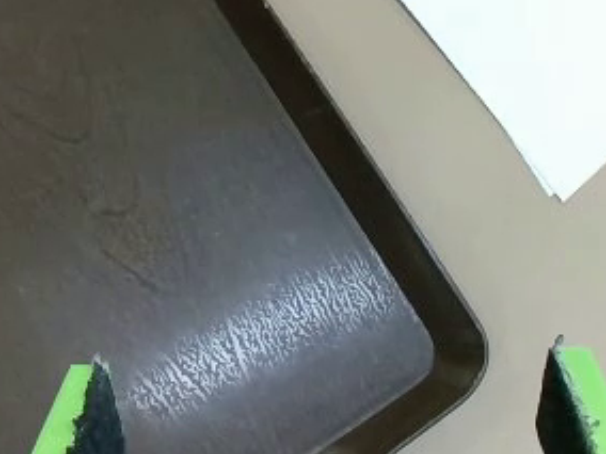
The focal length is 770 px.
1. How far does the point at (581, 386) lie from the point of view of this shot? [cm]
around 12.0 centimeters
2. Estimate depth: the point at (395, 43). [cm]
around 48.8 centimeters
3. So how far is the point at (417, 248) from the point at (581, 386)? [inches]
around 12.1 inches
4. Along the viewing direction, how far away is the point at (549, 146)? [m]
around 0.492 meters
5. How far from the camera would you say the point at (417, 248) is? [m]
around 0.427 meters
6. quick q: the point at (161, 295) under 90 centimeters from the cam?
yes
